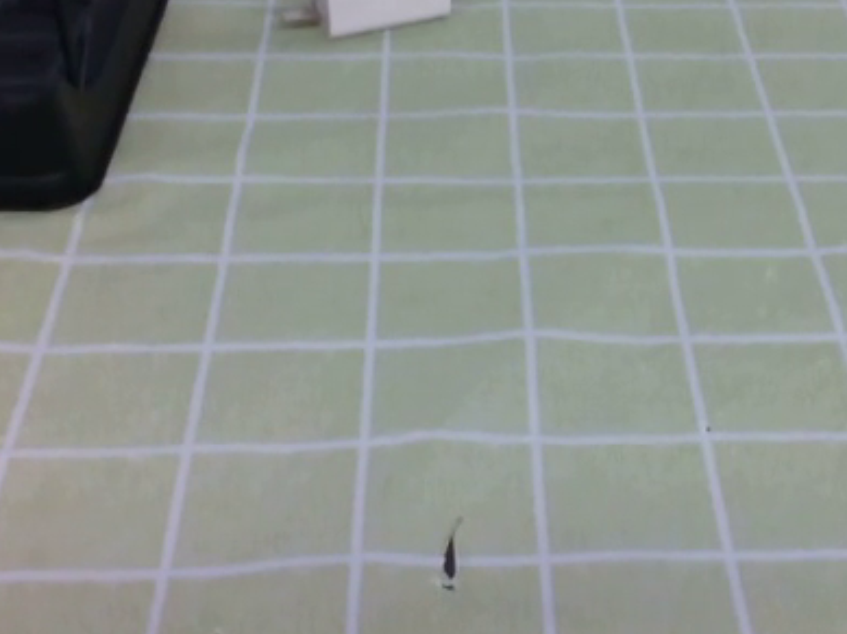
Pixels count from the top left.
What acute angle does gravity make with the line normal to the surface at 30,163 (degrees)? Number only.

75

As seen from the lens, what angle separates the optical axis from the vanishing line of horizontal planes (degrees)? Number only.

44

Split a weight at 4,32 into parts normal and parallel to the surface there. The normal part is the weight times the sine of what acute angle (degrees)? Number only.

83

